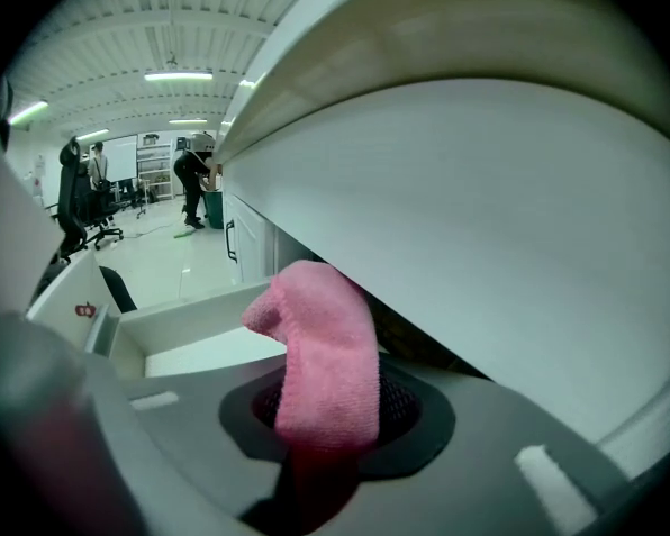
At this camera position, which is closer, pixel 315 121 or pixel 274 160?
pixel 315 121

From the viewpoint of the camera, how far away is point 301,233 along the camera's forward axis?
0.120m

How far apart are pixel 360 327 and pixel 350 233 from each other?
4.7cm

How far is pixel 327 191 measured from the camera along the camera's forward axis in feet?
0.288

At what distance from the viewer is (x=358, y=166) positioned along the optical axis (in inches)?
2.67

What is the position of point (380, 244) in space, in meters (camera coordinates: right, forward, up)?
(0.019, 0.068, 0.010)

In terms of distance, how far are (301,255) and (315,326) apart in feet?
0.546

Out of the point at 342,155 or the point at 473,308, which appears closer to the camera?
the point at 473,308

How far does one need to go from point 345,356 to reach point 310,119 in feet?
0.442

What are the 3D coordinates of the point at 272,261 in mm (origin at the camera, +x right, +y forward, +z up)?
(-83, 219, 9)

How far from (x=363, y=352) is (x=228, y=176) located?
0.568 meters

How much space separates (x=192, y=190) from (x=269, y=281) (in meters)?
2.585

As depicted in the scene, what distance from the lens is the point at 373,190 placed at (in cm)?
6.4

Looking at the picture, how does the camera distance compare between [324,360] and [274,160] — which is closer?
[324,360]

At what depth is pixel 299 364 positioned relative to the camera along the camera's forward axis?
0.067 metres

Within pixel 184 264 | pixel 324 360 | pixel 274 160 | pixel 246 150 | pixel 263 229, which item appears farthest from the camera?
pixel 184 264

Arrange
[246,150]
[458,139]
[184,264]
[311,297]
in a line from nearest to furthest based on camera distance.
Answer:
[458,139], [311,297], [246,150], [184,264]

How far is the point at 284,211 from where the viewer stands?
0.451 ft

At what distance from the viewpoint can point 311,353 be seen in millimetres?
71

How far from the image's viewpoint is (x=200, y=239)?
1.722 metres

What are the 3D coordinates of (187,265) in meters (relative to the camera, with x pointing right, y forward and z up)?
(-1.295, 1.222, 0.019)

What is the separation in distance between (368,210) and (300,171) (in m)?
0.068

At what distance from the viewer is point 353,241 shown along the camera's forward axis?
8.0 cm
